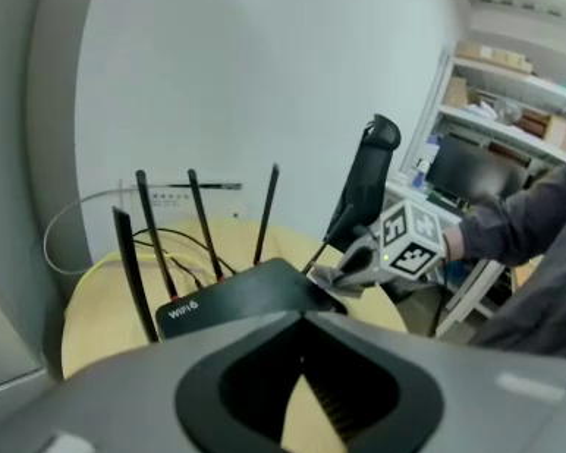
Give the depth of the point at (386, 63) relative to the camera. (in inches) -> 28.1 inches.
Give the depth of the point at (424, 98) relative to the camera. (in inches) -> 52.4 inches.
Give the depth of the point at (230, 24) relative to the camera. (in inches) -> 14.5 inches.
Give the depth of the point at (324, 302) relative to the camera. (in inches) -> 14.1 inches.
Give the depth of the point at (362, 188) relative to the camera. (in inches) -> 43.8 inches.
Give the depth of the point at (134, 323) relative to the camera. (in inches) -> 11.0 inches.
